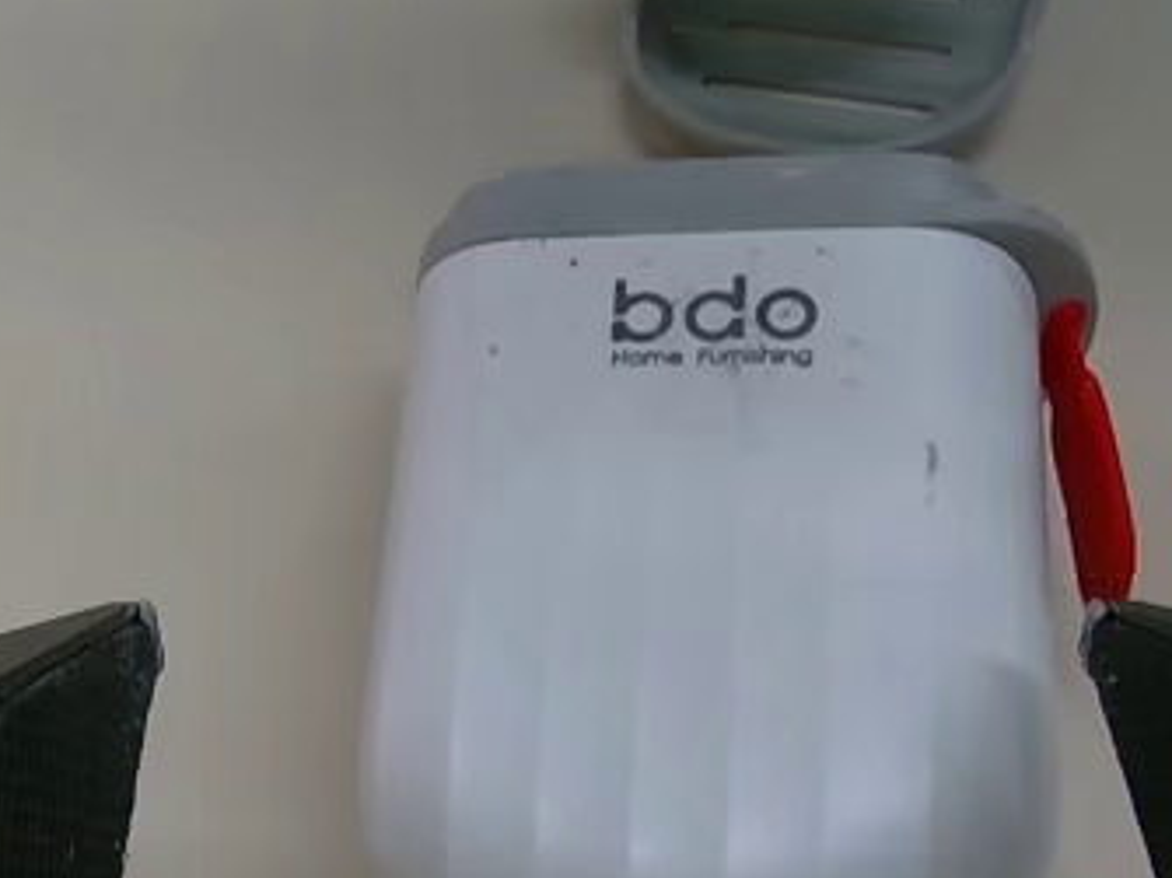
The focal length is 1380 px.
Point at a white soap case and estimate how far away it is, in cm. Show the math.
Pixel: (708, 767)
Edges: (385, 570), (1052, 621)
Apparent size = √((1052 − 385)² + (621 − 570)²) = 669 px
True size ≈ 5.9 cm
Distance = focal length × true size ÷ apparent size = 1380 × 5.9 ÷ 669 = 12.2 cm
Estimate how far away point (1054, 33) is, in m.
0.191
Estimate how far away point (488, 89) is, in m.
0.199
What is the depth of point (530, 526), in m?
0.124
